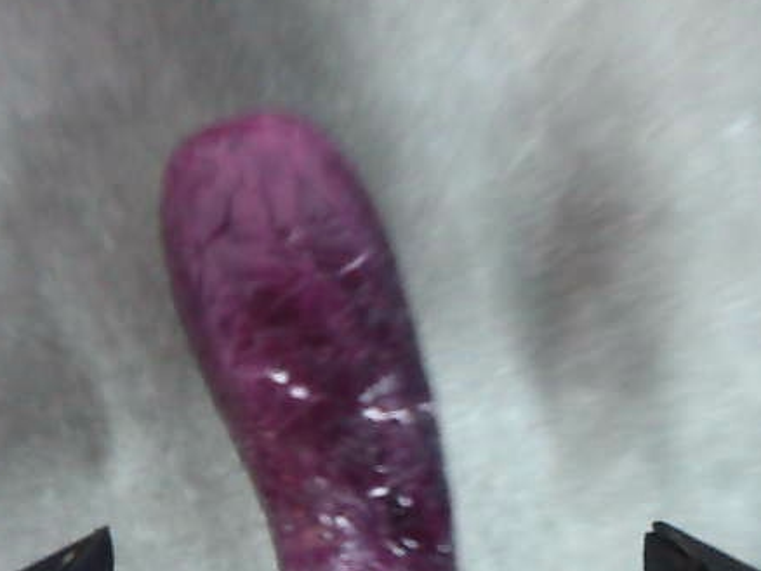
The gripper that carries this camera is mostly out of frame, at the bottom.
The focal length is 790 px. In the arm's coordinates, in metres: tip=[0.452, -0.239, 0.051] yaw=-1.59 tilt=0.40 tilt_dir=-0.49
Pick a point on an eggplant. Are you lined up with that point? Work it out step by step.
Eggplant: pixel (336, 478)
Spot straight below the gripper: (381, 552)
Offset right in the image ≈ -0.008 m
Offset up in the image ≈ 0.013 m
Image right, in the arm's axes = (cos(yaw), sin(yaw)) = (cos(-1.59), sin(-1.59)) = (-0.019, -1.000)
Image up, in the arm's axes = (-sin(yaw), cos(yaw)) = (1.000, -0.019)
Move = offset right · image right + offset up · image up = -0.008 · (-0.019, -1.000) + 0.013 · (1.000, -0.019) = (0.013, 0.008) m
Goal = tip + move = (0.452, -0.239) + (0.013, 0.008) = (0.465, -0.231) m
Length of the move = √(0.013² + 0.008²) = 0.015 m
Lined up (within 0.02 m)? 0.015 < 0.02, so yes
